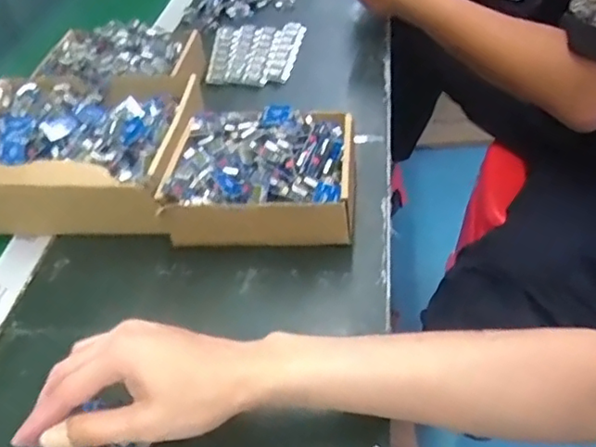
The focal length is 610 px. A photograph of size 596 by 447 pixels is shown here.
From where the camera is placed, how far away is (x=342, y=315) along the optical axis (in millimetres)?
493

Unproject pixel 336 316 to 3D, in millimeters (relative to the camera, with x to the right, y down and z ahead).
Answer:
(31, 75, 494)

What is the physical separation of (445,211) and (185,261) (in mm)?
1224

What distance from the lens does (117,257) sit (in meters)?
0.563

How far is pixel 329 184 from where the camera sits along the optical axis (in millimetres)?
535

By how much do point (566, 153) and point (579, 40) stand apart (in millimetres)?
154

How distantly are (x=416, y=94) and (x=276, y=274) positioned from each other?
30.53 inches

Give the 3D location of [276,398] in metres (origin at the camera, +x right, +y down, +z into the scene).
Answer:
(-0.012, 0.105, 0.376)

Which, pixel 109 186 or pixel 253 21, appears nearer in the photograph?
pixel 109 186

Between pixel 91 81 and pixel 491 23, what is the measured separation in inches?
17.70

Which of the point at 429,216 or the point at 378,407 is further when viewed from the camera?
the point at 429,216

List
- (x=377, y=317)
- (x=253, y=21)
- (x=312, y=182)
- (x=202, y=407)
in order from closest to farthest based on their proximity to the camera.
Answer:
(x=202, y=407), (x=377, y=317), (x=312, y=182), (x=253, y=21)

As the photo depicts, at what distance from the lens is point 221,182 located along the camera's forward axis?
531 mm

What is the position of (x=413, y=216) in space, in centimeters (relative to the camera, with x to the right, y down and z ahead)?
(30.7, -1.9, 160.1)

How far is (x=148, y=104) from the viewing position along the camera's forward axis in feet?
2.076

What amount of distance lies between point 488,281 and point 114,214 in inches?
16.06

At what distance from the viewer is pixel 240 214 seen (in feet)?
1.703

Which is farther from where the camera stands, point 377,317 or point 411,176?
point 411,176

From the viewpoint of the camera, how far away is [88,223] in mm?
573

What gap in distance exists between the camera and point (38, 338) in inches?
19.77

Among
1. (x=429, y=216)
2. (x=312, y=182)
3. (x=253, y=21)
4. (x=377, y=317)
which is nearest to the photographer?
(x=377, y=317)

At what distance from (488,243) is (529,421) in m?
0.399

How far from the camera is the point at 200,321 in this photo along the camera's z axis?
51.5 cm
